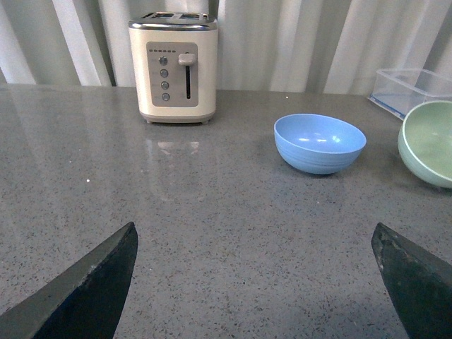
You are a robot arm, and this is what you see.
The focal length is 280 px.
Q1. With a tolerance of 2 inches, is the gripper pointed at the toaster at (173,45)? (yes/no)
A1. no

Q2. Which side of the fingers is the blue bowl at (318,144) on, and how far over (inches)?
A2. 5.8 inches right

Q3. Along the direction of approach, how far does the toaster at (173,45) lie ahead of the tips (inches)?
A3. about 16.8 inches

Q4. Along the direction of approach, how far does the blue bowl at (318,144) lie ahead of the tips (inches)?
A4. about 14.2 inches

